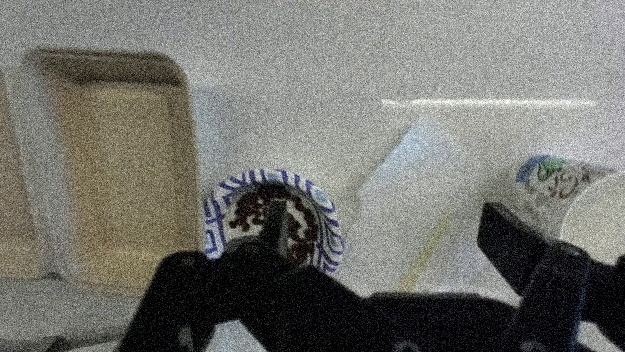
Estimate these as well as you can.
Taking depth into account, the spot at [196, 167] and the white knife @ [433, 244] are 26.8 cm apart.
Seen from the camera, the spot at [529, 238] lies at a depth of 12.6 cm.
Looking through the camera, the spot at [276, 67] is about 35.1 cm away.
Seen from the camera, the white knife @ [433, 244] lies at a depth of 40.2 cm.
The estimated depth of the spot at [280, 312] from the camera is 9.5 cm.
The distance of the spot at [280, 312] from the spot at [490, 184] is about 34.6 cm.
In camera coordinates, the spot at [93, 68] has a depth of 35.0 cm.
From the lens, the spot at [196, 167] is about 35.4 cm away.
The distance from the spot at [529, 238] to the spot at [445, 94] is 25.7 cm.
